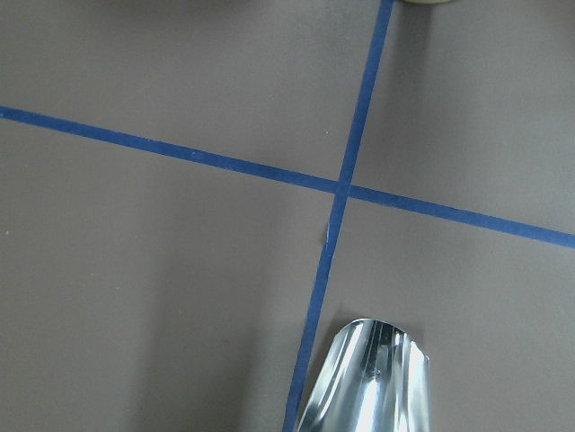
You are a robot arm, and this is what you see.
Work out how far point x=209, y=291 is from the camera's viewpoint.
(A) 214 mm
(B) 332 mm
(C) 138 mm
(B)

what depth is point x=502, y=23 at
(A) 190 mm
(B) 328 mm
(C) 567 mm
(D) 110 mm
(B)

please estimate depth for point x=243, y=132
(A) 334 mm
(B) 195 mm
(A)

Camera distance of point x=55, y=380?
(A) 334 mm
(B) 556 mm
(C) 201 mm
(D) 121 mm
(A)

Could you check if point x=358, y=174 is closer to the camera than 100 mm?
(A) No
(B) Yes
(A)

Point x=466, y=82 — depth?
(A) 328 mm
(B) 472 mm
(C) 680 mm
(A)

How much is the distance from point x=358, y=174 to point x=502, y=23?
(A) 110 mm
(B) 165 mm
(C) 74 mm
(B)

